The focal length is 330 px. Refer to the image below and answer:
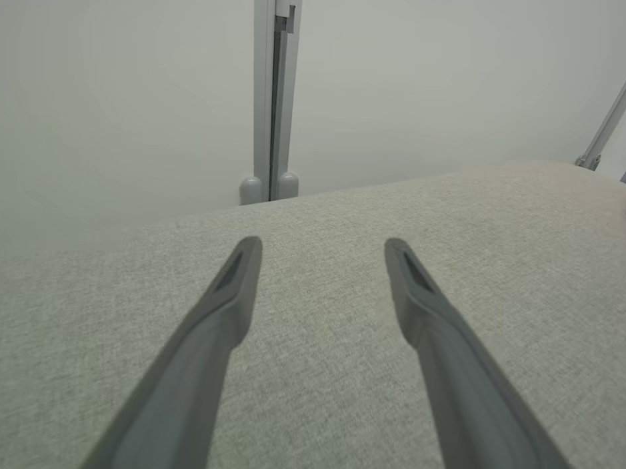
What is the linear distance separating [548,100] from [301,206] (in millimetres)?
855

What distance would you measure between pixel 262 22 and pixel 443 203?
356 millimetres

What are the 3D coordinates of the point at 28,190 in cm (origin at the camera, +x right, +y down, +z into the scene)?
(-37.8, -5.9, 44.1)

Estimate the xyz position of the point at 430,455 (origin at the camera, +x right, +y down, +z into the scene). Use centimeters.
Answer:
(4.6, 8.7, 12.6)

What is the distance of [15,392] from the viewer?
0.460ft

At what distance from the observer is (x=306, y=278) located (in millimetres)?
205

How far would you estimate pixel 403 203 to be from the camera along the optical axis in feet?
1.000

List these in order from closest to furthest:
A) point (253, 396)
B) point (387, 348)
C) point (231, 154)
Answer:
point (253, 396) < point (387, 348) < point (231, 154)

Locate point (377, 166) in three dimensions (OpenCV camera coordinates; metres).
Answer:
(0.137, -0.142, 0.680)

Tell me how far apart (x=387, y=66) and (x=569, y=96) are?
626mm

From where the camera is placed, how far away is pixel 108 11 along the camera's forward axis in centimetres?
36.7

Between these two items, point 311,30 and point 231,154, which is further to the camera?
point 231,154

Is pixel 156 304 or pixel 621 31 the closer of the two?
pixel 156 304

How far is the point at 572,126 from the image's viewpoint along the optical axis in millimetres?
903

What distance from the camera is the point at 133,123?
17.59 inches

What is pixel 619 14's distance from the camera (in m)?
0.706

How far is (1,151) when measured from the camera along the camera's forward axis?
0.403 metres

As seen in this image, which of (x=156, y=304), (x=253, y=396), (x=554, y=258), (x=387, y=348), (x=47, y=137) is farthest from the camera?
(x=47, y=137)

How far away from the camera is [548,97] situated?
2.550ft

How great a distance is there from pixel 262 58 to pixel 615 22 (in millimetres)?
906

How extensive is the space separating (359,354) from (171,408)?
11.6cm

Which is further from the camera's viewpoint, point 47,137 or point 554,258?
point 47,137

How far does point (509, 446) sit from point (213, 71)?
0.507m
